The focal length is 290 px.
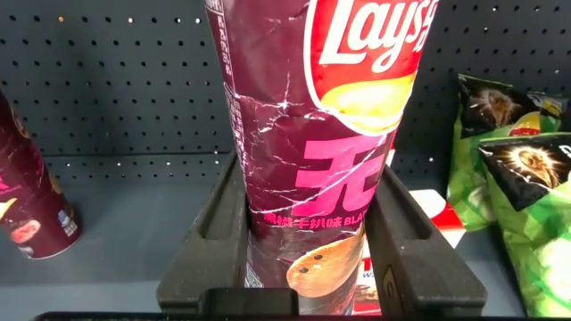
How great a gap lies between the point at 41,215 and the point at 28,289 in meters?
0.08

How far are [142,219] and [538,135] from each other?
0.52 metres

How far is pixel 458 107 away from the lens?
40.5 centimetres

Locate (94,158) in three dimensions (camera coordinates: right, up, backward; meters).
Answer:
(-0.275, 0.001, -0.428)

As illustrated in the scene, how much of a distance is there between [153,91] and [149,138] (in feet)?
0.24

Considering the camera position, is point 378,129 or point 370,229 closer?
point 378,129

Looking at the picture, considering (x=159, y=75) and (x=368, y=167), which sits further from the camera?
(x=159, y=75)

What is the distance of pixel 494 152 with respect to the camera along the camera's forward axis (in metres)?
0.33

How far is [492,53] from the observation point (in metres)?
0.37

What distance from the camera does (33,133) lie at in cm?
40.4

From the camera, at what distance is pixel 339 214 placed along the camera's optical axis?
87 mm

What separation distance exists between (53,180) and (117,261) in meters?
0.12

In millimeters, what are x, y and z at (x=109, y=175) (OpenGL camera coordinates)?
(-262, -24, -444)

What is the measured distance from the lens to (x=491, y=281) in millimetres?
341

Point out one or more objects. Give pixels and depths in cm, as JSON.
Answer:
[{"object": "pegboard", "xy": [107, 80], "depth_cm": 36.3}]

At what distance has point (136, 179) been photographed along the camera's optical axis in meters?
0.45

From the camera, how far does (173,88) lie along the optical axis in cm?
37.2
